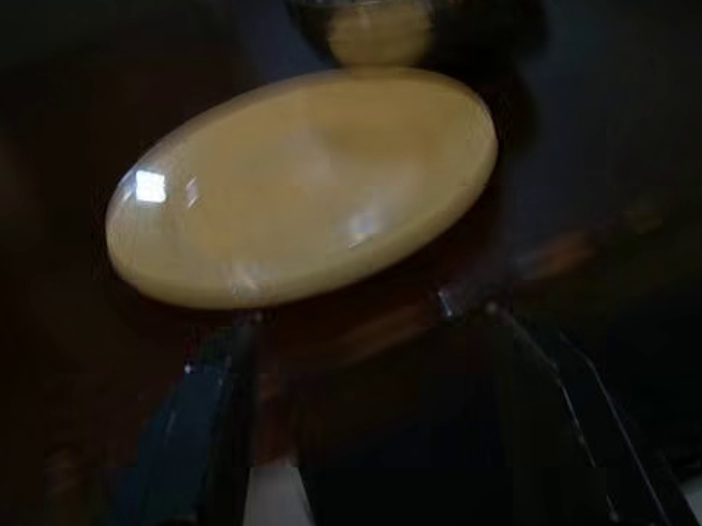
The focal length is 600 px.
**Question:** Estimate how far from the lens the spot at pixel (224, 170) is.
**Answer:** Roughly 0.336 m.

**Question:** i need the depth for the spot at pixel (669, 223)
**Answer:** Approximately 0.249 m.

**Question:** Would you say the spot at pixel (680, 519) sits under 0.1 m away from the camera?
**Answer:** Yep.

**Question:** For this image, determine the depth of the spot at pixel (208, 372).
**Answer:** It's 0.083 m away.

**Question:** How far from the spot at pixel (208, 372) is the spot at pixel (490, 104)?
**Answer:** They're about 0.290 m apart.

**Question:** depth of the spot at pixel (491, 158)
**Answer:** 0.270 m, roughly.

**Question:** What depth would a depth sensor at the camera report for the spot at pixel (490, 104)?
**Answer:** Looks like 0.335 m.

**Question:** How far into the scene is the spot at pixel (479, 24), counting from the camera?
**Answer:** I'd say 0.362 m.

